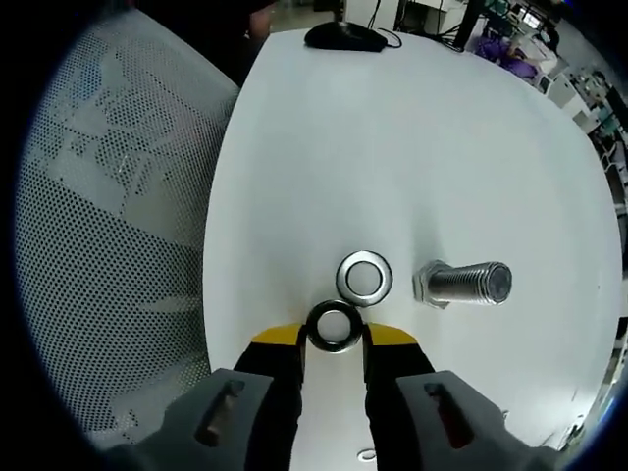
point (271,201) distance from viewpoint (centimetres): 14.6
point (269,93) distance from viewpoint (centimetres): 17.5
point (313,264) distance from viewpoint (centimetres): 13.5
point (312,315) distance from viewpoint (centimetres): 12.3
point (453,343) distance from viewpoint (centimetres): 11.8
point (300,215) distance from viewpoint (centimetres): 14.3
